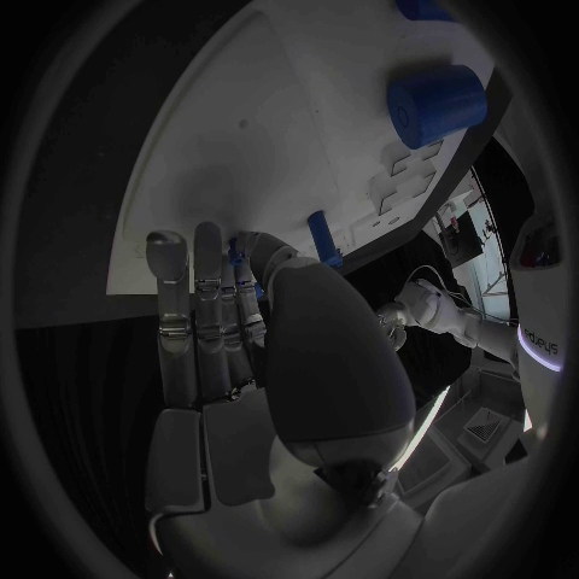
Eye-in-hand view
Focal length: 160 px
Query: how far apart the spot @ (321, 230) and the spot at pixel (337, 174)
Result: 3.9 cm
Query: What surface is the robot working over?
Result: It is working over a smooth, pale board or tabletop with some square cutouts.
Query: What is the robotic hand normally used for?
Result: Grasping and handling objects.
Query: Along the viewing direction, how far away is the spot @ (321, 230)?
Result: 12.9 cm
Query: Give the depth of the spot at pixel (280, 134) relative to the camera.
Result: 6.3 cm
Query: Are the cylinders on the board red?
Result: No, they're blue.
